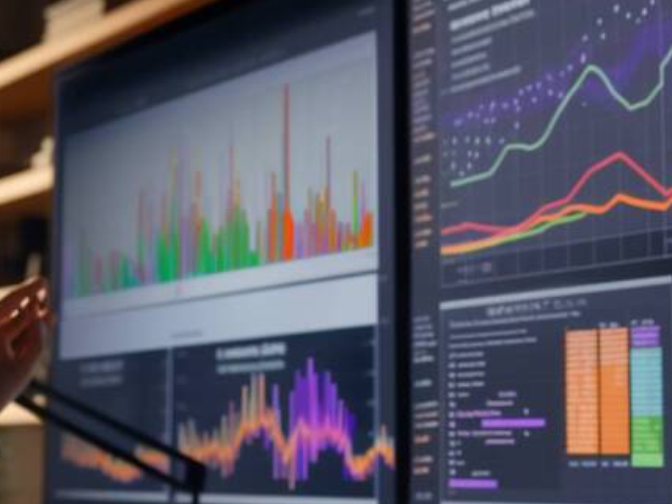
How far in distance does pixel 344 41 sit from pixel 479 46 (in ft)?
0.94

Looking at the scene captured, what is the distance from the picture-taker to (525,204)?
1860 mm

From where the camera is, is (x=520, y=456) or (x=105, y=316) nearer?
(x=520, y=456)

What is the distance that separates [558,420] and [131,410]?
0.98 meters

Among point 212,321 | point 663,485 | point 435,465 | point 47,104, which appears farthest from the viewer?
point 47,104

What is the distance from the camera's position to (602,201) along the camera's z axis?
177 cm

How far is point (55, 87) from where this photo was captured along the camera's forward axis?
289cm

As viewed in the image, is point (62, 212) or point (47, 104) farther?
point (47, 104)

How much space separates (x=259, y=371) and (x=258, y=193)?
230mm

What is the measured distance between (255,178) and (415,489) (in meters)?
0.54

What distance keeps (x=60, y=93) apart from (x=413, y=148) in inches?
38.7

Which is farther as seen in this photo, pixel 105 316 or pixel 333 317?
pixel 105 316

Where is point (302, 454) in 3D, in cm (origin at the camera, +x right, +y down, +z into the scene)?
(-4, 25, 222)

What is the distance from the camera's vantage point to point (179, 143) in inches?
99.5

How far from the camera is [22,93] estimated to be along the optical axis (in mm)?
3295

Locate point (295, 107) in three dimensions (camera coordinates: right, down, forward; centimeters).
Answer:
(-5, -18, 228)

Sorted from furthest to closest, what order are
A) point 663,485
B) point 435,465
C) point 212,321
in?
point 212,321 → point 435,465 → point 663,485

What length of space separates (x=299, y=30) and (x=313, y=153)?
0.17 metres

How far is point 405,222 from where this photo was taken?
6.69 feet

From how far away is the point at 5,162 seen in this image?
3550 millimetres

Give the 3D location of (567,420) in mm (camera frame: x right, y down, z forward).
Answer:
(225, 164, 1776)

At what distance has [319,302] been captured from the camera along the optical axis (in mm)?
2205

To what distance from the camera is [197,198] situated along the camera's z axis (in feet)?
8.13
